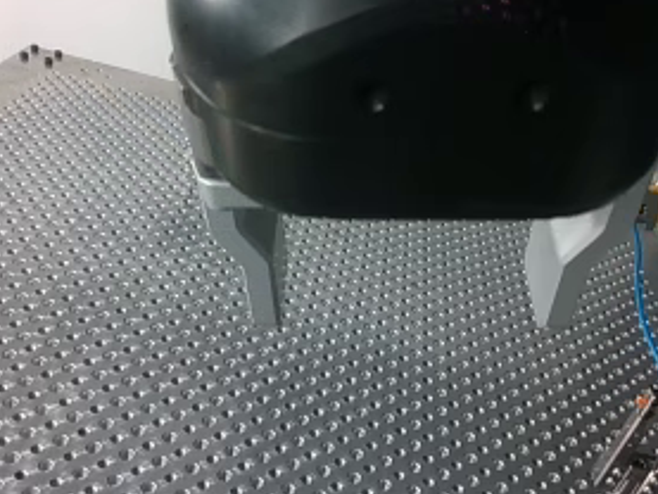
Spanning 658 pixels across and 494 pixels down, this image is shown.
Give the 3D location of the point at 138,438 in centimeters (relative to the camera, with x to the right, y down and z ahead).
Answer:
(-11.9, 12.0, 45.3)

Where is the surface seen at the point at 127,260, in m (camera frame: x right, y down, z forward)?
(-0.167, 0.011, 0.605)

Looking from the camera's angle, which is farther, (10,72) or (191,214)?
(10,72)

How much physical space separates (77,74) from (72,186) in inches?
10.61

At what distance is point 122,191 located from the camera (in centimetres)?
69.5

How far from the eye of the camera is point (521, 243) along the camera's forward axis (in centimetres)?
77.5

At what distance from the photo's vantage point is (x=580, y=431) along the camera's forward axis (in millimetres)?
542

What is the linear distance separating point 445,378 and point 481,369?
0.04 m

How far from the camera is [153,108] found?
34.12 inches

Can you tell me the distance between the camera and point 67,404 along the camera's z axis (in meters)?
0.46

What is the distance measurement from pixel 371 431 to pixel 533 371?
0.17m

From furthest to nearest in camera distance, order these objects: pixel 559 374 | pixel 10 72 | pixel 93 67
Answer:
1. pixel 93 67
2. pixel 10 72
3. pixel 559 374

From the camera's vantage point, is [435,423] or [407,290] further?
[407,290]

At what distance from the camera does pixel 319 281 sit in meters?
0.64

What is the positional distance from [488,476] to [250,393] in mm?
173

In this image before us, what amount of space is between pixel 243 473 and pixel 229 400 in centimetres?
6.3

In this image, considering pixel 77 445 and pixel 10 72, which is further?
pixel 10 72

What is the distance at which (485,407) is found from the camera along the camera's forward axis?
0.54 m

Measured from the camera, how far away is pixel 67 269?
1.900 feet

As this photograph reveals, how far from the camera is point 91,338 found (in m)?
0.52

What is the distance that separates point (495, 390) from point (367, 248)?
20.3 cm

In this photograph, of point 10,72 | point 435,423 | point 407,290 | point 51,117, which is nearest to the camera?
point 435,423

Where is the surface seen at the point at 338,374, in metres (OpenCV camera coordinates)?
(0.007, 0.096, 0.541)
